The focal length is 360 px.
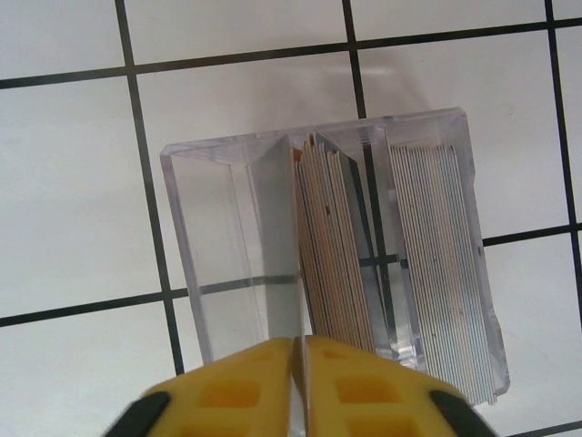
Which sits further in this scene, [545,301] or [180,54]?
[545,301]

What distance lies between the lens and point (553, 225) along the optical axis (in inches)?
6.99

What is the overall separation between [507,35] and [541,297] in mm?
130

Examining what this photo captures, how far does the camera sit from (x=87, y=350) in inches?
6.22

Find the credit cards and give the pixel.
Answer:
[336,246]

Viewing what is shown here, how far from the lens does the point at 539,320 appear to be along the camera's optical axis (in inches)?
7.03

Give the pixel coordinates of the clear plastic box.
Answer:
(209, 255)

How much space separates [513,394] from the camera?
17.9 centimetres

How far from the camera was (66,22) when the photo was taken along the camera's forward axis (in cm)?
15.3

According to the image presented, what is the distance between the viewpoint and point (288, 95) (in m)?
0.16

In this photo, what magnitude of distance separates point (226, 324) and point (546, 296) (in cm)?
15.8

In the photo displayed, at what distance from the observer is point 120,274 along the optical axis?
15.8 cm

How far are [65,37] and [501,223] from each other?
217mm

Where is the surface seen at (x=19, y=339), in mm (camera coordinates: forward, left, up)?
(155, 118, -51)

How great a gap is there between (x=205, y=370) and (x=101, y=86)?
0.14m

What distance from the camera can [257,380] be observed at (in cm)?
7.0

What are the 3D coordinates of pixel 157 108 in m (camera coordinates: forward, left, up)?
(0.157, 0.059, 0.050)

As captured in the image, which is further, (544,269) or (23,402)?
(544,269)
